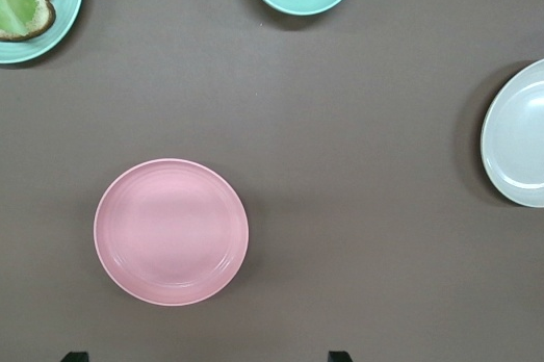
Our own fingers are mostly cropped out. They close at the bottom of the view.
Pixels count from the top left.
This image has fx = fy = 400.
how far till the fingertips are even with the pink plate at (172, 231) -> 0.380 metres
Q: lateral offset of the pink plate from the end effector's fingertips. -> 0.075 metres to the left
